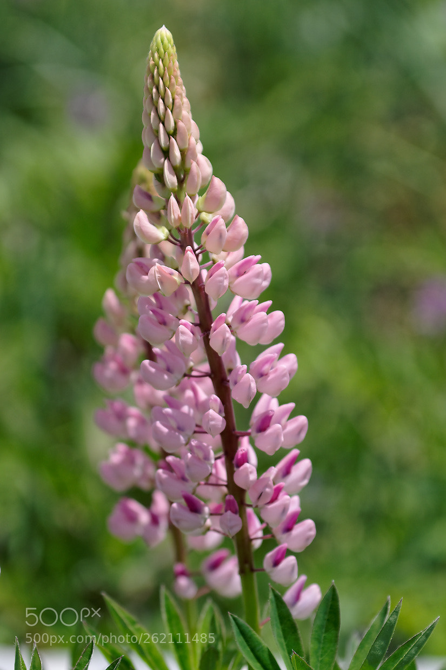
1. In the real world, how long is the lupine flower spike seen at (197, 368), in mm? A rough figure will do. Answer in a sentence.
That's around 168 millimetres.
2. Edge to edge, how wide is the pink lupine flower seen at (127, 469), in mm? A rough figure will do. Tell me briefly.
About 14 millimetres across.
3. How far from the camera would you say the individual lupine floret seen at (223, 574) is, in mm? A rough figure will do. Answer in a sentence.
I'd estimate 322 millimetres.
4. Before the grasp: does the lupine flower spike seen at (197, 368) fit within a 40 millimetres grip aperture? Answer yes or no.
no
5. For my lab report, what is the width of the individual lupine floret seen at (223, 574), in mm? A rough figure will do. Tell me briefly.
Around 11 millimetres, I'd say.
